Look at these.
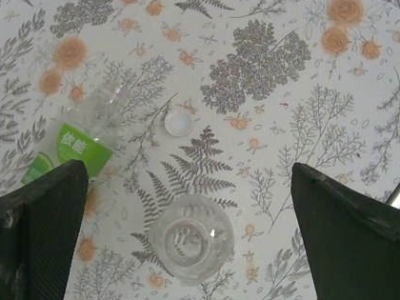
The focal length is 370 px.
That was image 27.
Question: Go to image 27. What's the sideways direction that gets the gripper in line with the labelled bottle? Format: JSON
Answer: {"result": "left"}

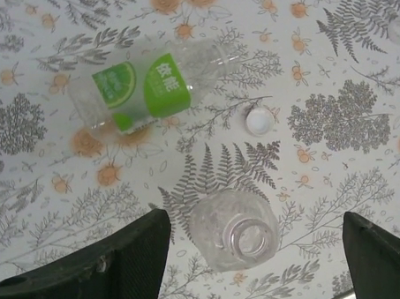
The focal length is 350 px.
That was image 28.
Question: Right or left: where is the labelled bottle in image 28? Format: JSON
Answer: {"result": "left"}

